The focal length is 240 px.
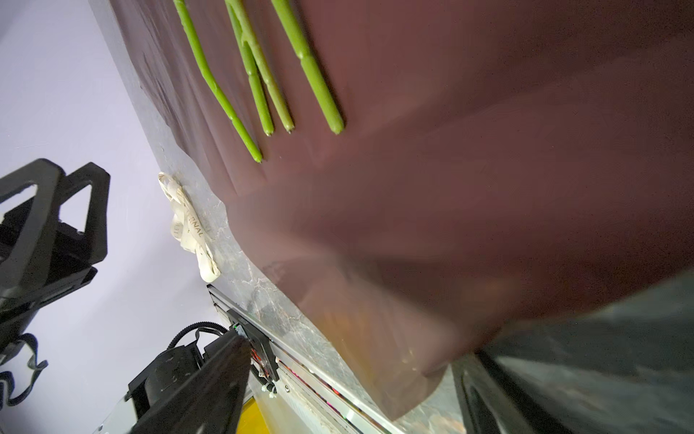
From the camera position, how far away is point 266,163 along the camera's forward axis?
0.516 feet

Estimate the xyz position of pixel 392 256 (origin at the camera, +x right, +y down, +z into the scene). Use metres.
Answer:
(0.018, 0.019, 0.104)

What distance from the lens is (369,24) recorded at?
75 mm

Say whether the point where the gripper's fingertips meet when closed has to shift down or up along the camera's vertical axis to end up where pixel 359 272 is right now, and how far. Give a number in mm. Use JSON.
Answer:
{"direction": "up", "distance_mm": 20}

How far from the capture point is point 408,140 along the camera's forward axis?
0.262 ft

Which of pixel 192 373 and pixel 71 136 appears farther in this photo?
pixel 71 136

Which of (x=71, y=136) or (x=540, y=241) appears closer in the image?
(x=540, y=241)

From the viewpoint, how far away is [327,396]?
227 millimetres

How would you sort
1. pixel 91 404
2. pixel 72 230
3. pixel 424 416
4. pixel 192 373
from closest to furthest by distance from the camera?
pixel 424 416 → pixel 72 230 → pixel 192 373 → pixel 91 404

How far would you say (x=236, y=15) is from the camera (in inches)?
4.53

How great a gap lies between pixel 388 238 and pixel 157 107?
42.1cm

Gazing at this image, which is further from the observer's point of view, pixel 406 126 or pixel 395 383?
pixel 395 383

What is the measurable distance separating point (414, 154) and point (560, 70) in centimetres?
3.9

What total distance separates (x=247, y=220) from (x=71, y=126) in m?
0.609

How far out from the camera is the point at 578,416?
0.231 ft

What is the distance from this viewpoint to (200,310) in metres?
0.650

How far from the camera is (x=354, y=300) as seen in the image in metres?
0.137

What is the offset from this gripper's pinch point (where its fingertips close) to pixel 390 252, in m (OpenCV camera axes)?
(0.018, -0.033, 0.009)

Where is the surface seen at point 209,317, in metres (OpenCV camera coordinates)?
(-0.379, 0.273, 0.653)

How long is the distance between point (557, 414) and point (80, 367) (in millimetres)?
868

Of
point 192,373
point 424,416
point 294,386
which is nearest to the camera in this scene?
point 424,416

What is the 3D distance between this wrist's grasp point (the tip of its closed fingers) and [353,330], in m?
0.058

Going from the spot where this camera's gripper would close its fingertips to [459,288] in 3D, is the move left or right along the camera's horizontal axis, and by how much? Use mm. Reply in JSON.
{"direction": "right", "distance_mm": 39}

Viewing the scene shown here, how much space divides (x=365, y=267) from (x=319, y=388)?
0.184 metres

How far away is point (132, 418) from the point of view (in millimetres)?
317

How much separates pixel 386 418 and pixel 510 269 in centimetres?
14.3

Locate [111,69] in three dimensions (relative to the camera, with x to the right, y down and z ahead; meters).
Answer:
(-0.542, -0.297, 0.551)
